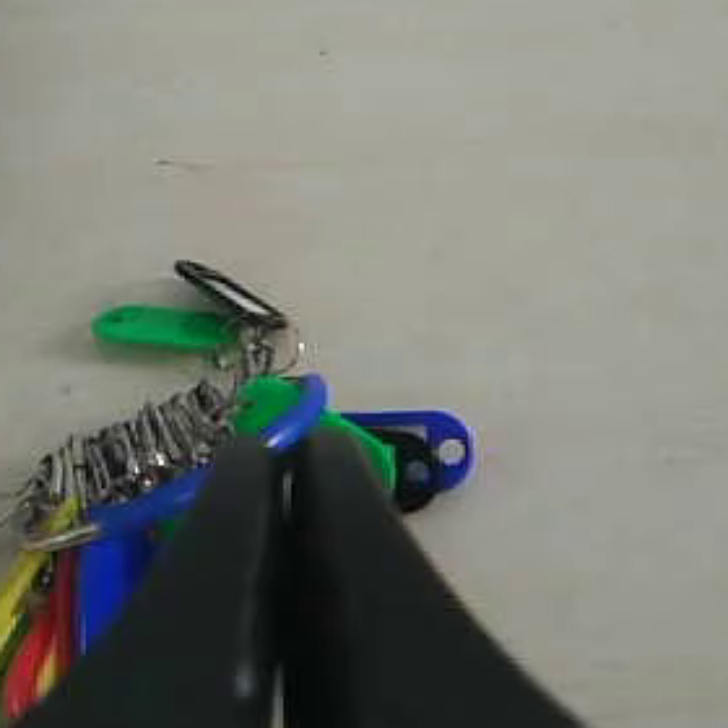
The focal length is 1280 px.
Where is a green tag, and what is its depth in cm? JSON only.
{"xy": [133, 323], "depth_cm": 41.1}
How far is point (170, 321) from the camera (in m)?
0.412
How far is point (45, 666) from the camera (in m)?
0.298
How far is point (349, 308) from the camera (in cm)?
41.1
